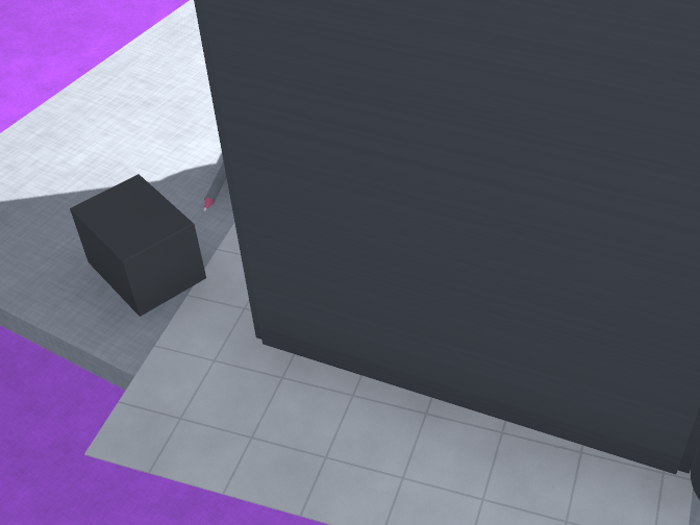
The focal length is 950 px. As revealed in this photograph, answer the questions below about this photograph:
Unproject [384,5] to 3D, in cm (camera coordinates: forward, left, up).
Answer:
(42.7, -1.6, 11.6)

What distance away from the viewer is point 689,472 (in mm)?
561

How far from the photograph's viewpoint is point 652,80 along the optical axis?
395 mm

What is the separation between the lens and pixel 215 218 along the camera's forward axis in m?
0.750

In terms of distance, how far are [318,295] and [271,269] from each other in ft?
0.109

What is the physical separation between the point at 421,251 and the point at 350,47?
0.418 feet

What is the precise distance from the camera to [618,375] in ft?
1.723

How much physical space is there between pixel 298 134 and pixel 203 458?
21.6cm

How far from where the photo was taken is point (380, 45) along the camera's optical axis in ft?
1.452

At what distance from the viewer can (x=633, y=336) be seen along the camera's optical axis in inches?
19.68

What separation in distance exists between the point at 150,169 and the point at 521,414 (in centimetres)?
38.5

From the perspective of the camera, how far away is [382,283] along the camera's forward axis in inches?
21.94

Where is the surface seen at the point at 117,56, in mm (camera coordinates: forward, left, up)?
(923, 223, 197)

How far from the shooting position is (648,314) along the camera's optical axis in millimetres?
484

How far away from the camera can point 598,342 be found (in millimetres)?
514

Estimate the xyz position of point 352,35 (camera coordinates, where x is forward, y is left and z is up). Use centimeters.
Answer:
(44.6, -0.1, 10.6)
